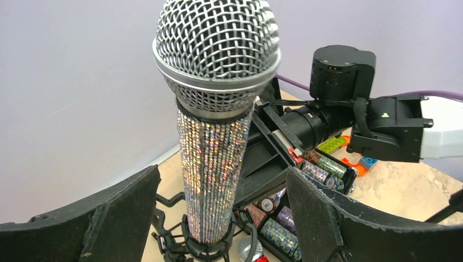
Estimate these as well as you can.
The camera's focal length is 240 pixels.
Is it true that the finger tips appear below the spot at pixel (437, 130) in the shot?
yes

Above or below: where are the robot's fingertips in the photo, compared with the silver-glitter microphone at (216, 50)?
below

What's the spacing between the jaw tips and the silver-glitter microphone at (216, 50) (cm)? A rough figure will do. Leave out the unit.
8

